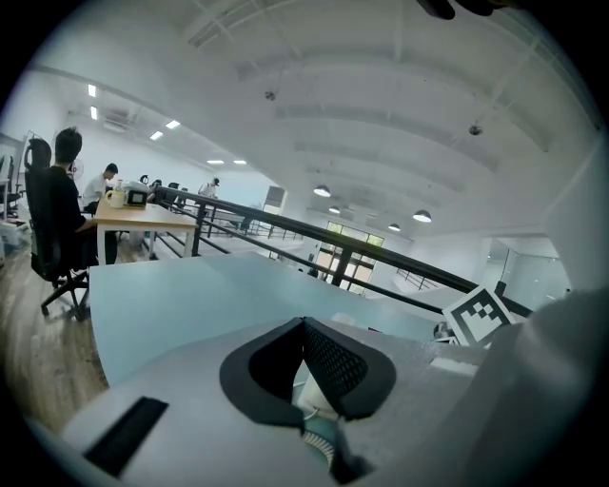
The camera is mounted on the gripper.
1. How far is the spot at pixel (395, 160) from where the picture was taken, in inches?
approx. 123.2 inches
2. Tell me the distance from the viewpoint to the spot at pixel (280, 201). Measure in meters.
approx. 5.503 meters
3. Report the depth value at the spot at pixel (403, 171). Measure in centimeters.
approx. 333.0 centimeters
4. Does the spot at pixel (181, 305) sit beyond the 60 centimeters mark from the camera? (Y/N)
N
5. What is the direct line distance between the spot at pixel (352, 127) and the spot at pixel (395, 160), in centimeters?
approx. 143.0 centimeters
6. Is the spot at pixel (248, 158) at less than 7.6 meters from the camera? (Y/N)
Y
